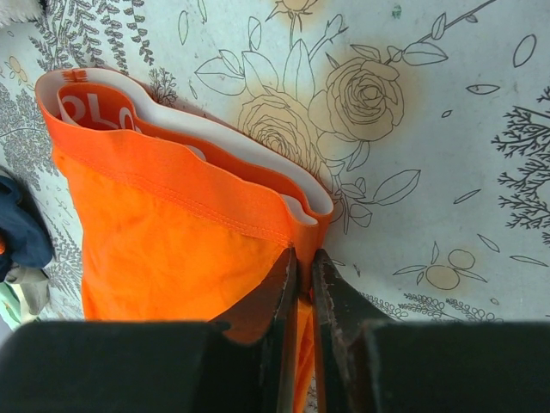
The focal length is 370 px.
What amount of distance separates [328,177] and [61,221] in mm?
271

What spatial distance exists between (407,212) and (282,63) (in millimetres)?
66

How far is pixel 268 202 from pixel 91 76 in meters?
0.108

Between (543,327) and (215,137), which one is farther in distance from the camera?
(215,137)

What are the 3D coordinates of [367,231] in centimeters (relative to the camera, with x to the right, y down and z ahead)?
(3.5, 0.9, 13.7)

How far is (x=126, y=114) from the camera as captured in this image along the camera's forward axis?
0.177m

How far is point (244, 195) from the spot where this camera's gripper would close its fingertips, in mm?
34

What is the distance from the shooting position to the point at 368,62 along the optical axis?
0.355 ft

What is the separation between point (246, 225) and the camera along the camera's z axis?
0.156 metres

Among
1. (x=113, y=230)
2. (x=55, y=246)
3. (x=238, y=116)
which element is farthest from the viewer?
(x=55, y=246)

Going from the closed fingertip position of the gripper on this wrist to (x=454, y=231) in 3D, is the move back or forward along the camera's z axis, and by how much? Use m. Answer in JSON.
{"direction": "back", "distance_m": 0.033}

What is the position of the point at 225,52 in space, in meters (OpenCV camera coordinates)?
(-0.018, -0.056, 0.139)

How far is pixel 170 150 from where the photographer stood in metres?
0.159

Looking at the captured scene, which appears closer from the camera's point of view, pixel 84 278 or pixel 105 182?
pixel 105 182

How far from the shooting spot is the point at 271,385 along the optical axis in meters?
0.068

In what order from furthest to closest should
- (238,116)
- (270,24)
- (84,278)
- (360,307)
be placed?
1. (84,278)
2. (238,116)
3. (270,24)
4. (360,307)

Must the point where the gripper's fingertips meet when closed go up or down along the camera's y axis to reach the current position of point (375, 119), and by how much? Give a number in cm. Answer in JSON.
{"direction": "up", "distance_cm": 4.7}

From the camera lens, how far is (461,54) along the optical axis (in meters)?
0.092

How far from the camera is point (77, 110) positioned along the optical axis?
18.1cm

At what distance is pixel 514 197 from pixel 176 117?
0.132 m

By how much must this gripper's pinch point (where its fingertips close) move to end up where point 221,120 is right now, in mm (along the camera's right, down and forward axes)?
(-34, -56, 8)

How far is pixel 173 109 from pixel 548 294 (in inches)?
6.11

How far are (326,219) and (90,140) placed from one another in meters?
0.112

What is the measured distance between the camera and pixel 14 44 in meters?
0.230

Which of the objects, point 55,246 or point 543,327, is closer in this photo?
point 543,327

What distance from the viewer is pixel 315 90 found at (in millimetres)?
123

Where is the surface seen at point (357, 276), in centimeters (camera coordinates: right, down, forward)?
(3.4, 2.9, 15.0)
